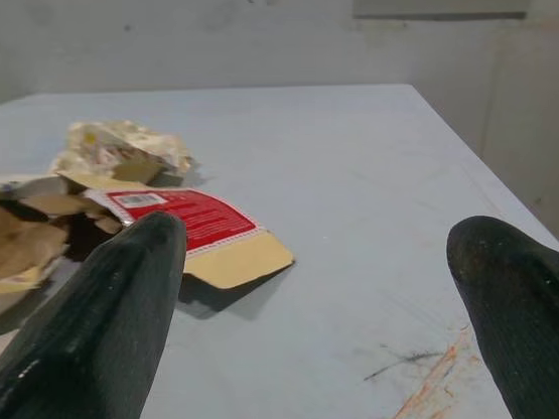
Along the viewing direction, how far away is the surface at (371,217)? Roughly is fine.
approx. 327 mm
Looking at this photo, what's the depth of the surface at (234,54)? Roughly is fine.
approx. 863 mm
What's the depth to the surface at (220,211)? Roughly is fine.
approx. 300 mm
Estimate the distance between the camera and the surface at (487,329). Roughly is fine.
approx. 86 mm
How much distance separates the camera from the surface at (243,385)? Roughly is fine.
approx. 187 mm
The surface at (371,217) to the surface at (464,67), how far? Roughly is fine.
approx. 664 mm
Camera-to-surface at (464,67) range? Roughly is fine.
approx. 834 mm
